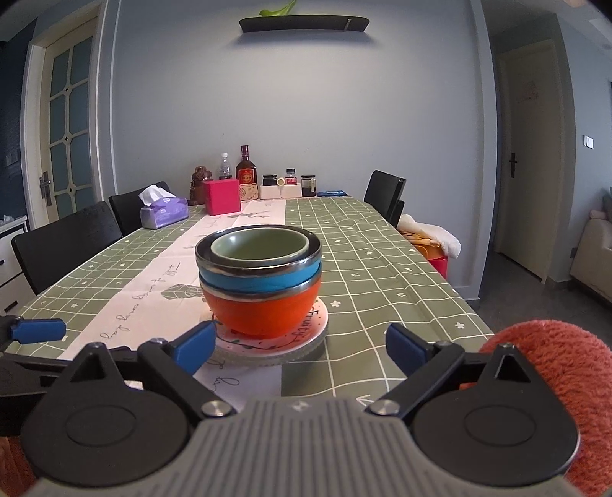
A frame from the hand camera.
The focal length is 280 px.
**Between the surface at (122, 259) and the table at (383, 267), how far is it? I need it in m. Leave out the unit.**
0.58

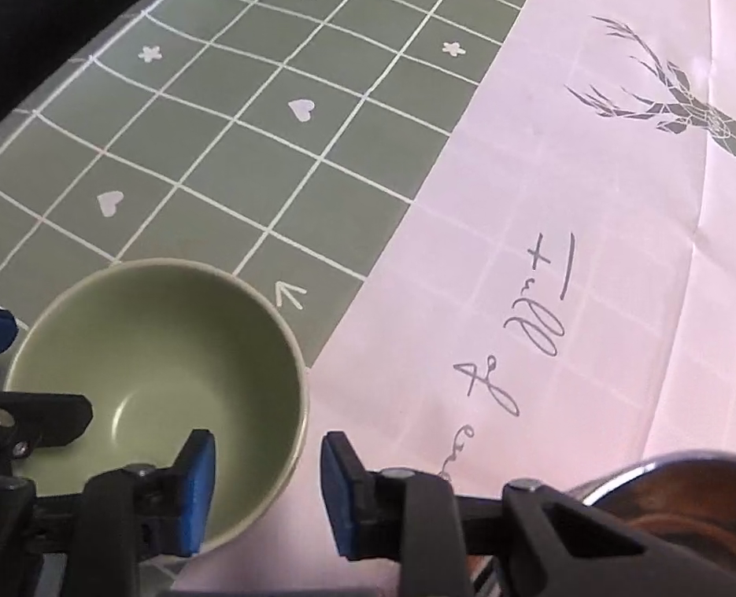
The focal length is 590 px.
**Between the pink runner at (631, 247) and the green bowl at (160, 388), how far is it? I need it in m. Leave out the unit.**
0.23

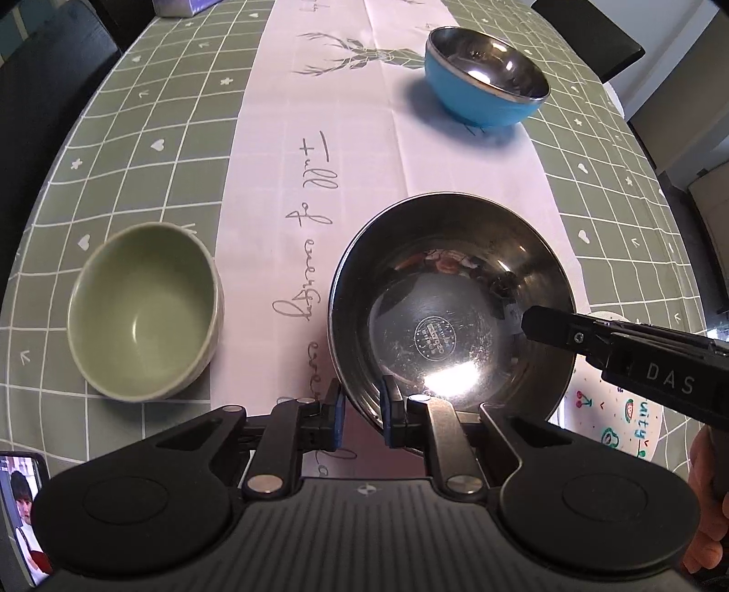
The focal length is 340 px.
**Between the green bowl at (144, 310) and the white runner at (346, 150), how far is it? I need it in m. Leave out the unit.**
0.20

